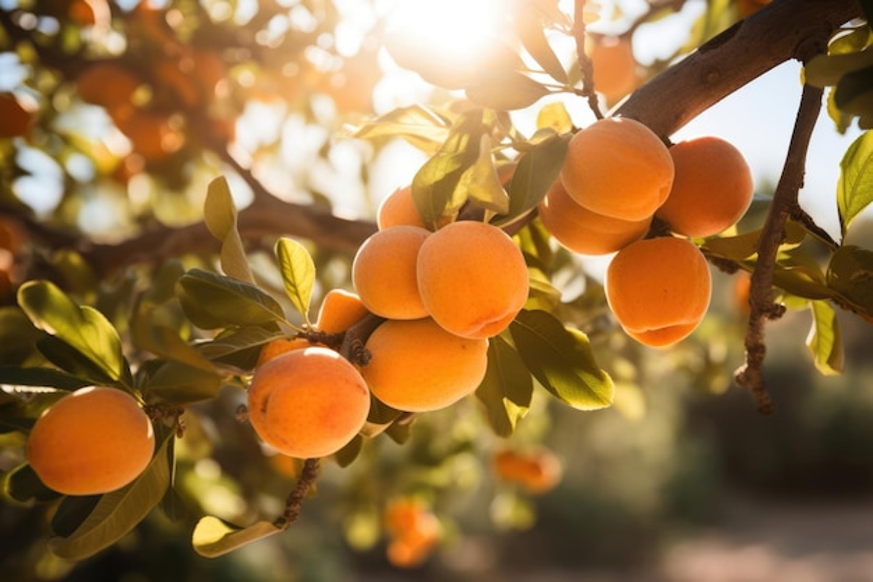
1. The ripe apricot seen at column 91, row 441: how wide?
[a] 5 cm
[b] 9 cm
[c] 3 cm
[a]
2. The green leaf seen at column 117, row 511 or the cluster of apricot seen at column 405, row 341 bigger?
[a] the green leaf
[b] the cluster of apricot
[b]
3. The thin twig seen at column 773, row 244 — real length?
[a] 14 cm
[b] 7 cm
[a]
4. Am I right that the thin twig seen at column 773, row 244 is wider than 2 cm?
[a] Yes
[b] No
[b]
